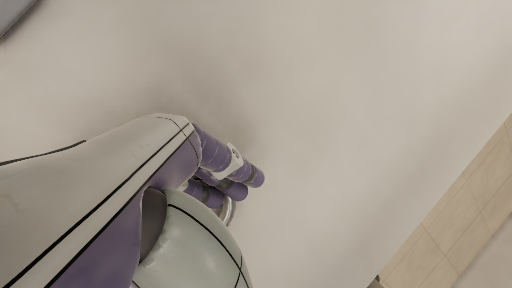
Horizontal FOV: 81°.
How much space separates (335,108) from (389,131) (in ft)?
0.243

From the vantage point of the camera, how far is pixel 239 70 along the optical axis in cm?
20.0

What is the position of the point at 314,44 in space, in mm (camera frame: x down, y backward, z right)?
(-73, -219, 43)

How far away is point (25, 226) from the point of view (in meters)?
0.052

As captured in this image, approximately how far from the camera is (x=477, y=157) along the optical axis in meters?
2.031

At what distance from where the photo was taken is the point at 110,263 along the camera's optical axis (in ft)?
0.198

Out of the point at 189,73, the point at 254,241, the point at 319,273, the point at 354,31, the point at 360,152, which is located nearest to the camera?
the point at 189,73

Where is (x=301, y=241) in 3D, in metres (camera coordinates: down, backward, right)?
(0.091, -0.280, 0.043)

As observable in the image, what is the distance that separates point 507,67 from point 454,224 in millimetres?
2299

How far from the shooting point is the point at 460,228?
225.3 cm

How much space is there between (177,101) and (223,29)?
2.11 inches

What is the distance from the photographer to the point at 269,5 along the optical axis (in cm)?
19.5

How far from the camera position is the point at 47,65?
0.506 ft

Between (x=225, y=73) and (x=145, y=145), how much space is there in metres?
0.116

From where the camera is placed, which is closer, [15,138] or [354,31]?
[15,138]

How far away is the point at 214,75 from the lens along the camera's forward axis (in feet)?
0.636

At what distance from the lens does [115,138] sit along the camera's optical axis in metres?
0.090

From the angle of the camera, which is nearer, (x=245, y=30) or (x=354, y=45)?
(x=245, y=30)

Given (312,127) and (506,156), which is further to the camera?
(506,156)

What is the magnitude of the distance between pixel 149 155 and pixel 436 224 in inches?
95.86

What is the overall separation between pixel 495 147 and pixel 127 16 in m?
2.606

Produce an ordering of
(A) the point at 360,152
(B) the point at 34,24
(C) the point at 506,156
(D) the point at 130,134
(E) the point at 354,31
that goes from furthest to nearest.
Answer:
(C) the point at 506,156, (A) the point at 360,152, (E) the point at 354,31, (B) the point at 34,24, (D) the point at 130,134

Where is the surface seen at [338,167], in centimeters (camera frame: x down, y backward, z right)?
(2.1, -27.0, 7.4)
